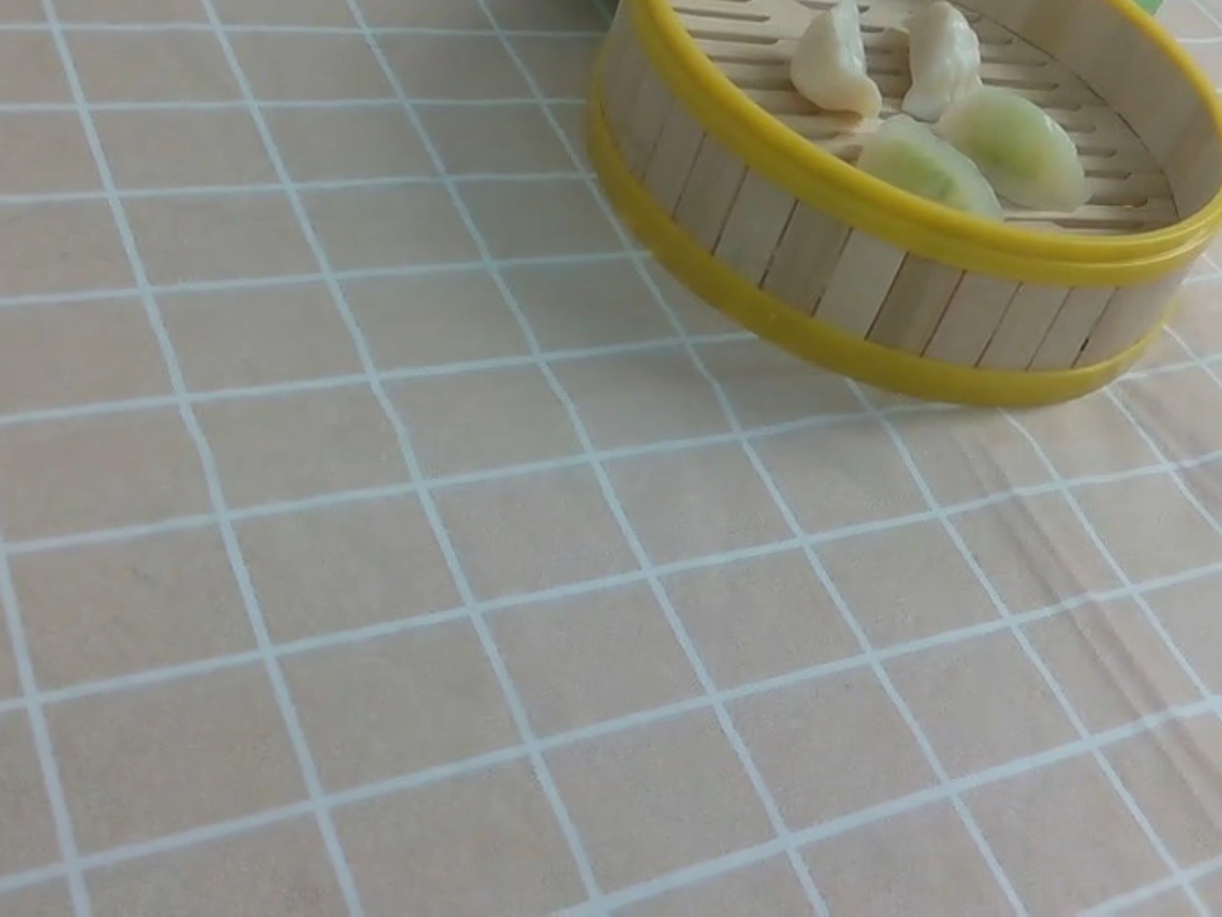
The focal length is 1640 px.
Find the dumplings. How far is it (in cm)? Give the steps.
Location: (831, 62)
Edges: (816, 14), (842, 113)
Apparent size = sqrt((842 - 816)**2 + (113 - 14)**2) = 102 px
Physical size ~ 3.8 cm
Distance = focal length * physical size / apparent size = 1640 * 3.8 / 102 = 61.1 cm
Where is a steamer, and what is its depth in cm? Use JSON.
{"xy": [806, 177], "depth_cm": 48.7}
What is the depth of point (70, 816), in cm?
33.6
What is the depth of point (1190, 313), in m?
0.65
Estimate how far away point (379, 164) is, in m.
0.53
